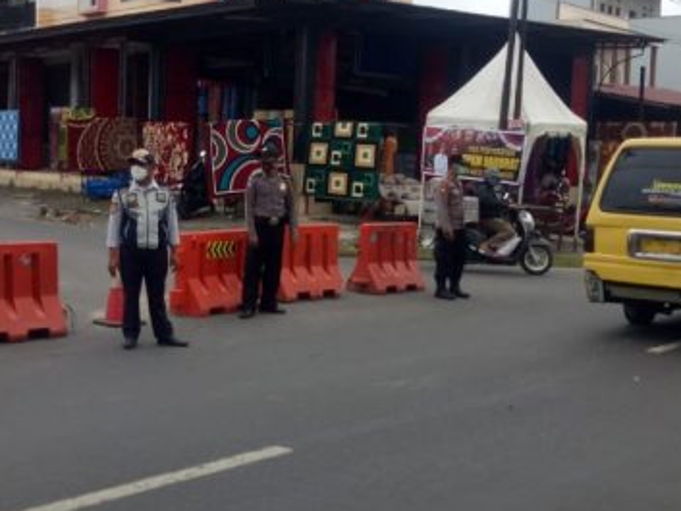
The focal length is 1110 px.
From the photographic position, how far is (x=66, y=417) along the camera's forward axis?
7.08 metres

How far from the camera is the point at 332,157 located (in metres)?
23.1

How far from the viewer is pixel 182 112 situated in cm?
2855

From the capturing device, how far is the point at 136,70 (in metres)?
29.7

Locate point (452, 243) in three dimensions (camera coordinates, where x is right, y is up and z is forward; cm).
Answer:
(135, 14, 1362)

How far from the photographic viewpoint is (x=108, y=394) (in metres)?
7.79

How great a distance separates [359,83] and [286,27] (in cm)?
375

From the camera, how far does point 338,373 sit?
8.78 meters

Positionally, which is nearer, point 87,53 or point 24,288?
point 24,288

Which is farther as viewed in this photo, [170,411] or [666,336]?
[666,336]

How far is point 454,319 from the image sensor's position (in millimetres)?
12034

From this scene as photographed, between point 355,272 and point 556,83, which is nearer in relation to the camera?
point 355,272

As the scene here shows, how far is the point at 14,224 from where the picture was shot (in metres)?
22.5

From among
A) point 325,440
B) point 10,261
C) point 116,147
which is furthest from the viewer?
point 116,147

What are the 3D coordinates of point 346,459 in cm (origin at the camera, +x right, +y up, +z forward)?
(3, -113, 624)

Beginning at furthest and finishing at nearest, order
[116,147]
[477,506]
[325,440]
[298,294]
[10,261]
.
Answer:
1. [116,147]
2. [298,294]
3. [10,261]
4. [325,440]
5. [477,506]

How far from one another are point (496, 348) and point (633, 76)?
44.8 meters

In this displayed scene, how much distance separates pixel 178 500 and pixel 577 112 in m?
25.4

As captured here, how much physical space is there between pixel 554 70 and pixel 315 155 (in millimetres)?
9894

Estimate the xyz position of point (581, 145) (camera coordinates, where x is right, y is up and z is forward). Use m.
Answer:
(4.64, 2.13, 21.65)

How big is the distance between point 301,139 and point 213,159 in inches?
95.5

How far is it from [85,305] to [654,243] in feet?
19.7

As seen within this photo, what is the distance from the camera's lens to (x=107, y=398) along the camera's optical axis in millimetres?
7659
